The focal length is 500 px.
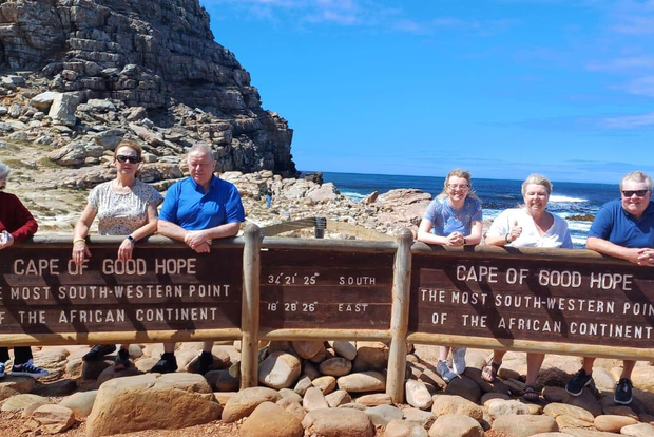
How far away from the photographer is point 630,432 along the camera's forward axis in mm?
4367

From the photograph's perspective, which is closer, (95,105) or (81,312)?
(81,312)

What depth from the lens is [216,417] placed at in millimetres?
4406

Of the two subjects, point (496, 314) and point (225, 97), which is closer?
point (496, 314)

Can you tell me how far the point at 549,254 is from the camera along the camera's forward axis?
177 inches

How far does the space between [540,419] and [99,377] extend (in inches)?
165

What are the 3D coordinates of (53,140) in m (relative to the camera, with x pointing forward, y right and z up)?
(33.02, -17.98, 5.10)

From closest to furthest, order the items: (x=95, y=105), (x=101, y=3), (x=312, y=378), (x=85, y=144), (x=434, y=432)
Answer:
(x=434, y=432) → (x=312, y=378) → (x=85, y=144) → (x=95, y=105) → (x=101, y=3)

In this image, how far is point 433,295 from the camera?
15.5ft

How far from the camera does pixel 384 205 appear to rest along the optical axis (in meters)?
34.3

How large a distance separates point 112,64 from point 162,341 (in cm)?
5544

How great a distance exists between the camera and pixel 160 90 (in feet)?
183

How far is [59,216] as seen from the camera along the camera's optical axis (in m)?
18.2

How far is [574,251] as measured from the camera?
177 inches

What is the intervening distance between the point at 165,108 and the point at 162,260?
5552cm

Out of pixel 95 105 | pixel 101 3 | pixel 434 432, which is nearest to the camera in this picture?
pixel 434 432

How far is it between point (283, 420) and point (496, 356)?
2508mm

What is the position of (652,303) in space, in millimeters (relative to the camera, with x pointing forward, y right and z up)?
(4552, 2923, -761)

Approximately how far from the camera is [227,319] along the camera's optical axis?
4741mm

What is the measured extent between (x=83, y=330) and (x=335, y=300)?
231cm

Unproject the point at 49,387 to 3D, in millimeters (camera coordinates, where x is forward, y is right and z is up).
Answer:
(4962, -2701, -1643)

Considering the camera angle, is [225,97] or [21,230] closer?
[21,230]

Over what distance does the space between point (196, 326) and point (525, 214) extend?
3.28m
